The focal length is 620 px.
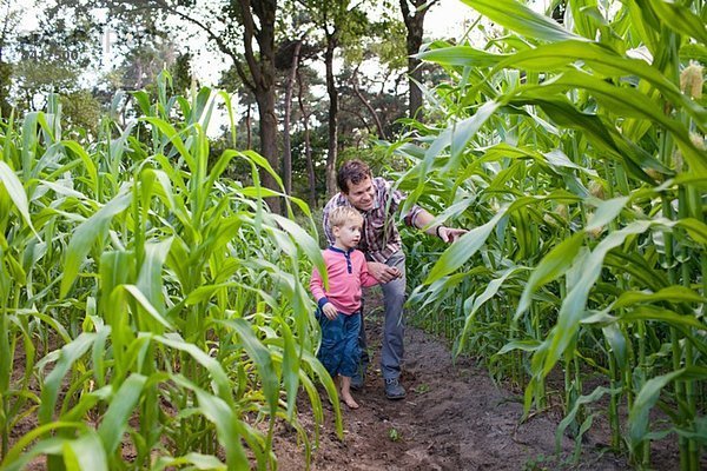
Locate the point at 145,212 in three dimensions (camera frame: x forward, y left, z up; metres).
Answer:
(1.19, 0.40, 0.04)

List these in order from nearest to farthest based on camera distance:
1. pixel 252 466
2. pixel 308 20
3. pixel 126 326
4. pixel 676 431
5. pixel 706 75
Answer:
pixel 126 326
pixel 676 431
pixel 706 75
pixel 252 466
pixel 308 20

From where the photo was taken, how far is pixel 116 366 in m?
1.01

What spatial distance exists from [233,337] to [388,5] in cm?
1468

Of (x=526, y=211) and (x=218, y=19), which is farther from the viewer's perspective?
(x=218, y=19)

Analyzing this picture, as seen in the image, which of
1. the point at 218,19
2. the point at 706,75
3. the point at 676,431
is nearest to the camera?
the point at 676,431

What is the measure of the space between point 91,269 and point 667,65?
1.85 metres

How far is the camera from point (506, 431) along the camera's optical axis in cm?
233

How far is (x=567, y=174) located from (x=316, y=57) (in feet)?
76.2

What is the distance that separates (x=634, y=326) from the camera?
1.68 meters

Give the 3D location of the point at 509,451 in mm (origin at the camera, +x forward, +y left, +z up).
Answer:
(2156, -547, -758)

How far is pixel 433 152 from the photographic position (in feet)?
3.71

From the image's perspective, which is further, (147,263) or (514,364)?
(514,364)

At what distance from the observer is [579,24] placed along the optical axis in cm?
147

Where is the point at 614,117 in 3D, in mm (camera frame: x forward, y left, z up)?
(1520, -644, 292)

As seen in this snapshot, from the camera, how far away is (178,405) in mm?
1353

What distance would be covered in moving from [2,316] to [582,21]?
4.90 ft

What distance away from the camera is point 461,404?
286cm

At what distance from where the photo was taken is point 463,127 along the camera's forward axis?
107 centimetres

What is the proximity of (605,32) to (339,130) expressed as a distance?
32.5 metres

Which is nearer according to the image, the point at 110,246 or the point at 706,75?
the point at 706,75

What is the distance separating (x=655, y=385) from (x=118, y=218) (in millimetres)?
1182

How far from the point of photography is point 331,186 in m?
17.3
